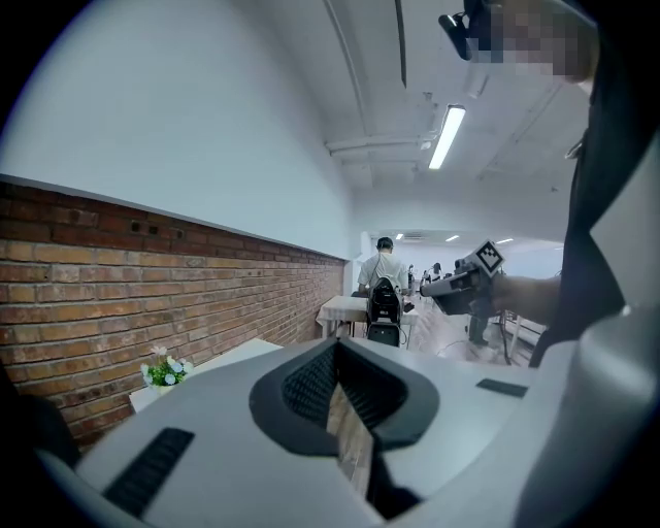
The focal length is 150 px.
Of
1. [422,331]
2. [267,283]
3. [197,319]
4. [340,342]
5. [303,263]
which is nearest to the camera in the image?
[340,342]

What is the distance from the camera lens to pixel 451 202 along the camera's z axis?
277.6 centimetres

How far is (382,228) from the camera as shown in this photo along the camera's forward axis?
3216 millimetres

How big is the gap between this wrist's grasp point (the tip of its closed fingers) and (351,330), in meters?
3.057

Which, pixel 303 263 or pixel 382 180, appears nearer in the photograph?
pixel 303 263

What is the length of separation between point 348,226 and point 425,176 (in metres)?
2.152

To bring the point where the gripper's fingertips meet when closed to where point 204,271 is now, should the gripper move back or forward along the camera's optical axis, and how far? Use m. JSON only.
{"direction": "forward", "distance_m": 0.532}

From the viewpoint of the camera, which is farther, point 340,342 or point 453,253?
point 453,253

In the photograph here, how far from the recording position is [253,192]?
754 mm

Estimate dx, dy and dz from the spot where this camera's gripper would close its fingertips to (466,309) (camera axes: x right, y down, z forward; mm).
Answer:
(291, 51, 166)

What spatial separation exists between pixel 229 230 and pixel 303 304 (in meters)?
1.162

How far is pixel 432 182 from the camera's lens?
2.892 m

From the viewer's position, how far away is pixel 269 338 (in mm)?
1106

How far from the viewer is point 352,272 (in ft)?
10.963

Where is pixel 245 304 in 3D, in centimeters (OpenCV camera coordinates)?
(-55.0, 26.5, 90.5)

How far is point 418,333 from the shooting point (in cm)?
273.8

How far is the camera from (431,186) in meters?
2.903

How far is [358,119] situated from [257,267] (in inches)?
84.29

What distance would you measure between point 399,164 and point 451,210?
158.0cm

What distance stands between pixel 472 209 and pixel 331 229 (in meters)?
3.205

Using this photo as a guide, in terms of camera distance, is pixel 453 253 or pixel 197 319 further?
pixel 453 253

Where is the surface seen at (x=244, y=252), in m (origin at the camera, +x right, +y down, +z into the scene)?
(-0.543, -0.069, 0.896)

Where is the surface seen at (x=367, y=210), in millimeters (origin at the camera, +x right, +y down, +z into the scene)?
(786, -1167, 3324)

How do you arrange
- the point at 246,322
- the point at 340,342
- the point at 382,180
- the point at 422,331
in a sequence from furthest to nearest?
the point at 382,180, the point at 422,331, the point at 246,322, the point at 340,342

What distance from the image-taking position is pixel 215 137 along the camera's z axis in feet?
1.543

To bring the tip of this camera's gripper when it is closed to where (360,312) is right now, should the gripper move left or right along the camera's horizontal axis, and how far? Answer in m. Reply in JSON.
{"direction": "right", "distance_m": 0.340}

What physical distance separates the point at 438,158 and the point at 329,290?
261.2cm
